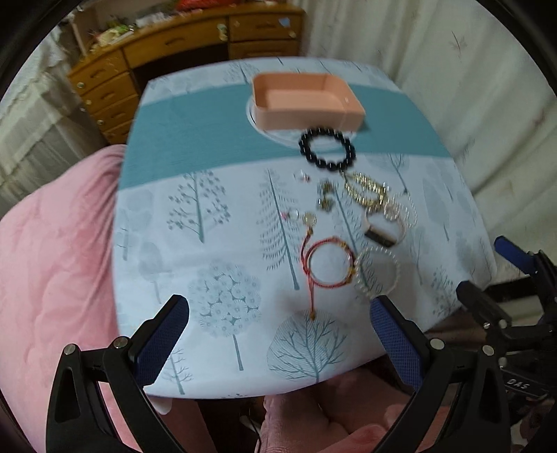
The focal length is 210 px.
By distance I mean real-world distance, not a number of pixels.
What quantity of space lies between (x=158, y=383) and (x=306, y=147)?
1.242ft

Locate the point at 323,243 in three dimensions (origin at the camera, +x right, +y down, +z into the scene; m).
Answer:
(0.058, 0.008, 0.258)

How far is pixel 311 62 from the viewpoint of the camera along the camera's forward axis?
41.4 centimetres

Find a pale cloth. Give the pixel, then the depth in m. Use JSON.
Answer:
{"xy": [216, 244], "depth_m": 0.250}

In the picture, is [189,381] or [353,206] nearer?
[189,381]

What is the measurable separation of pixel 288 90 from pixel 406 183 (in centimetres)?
28.3

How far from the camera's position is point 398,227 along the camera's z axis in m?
0.272

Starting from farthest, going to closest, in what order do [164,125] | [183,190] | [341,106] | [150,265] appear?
[341,106], [164,125], [183,190], [150,265]

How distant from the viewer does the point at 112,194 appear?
0.426 meters

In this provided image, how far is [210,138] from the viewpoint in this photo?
0.303 metres

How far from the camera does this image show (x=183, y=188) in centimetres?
27.2

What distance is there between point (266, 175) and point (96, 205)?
45.4 cm

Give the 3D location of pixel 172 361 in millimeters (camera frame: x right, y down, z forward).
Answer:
(-123, 148, 200)

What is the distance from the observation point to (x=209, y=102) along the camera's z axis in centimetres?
33.5

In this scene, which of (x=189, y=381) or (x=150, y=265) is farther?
(x=150, y=265)

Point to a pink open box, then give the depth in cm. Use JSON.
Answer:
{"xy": [306, 99], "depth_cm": 34.7}

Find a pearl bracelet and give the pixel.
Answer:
[378,272]

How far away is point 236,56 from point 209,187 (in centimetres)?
93.4

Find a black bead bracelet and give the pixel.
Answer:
(327, 150)

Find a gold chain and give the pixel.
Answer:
(366,190)

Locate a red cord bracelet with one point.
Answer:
(329,267)

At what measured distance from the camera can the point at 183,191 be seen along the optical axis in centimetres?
27.1

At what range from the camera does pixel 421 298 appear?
24.0 cm
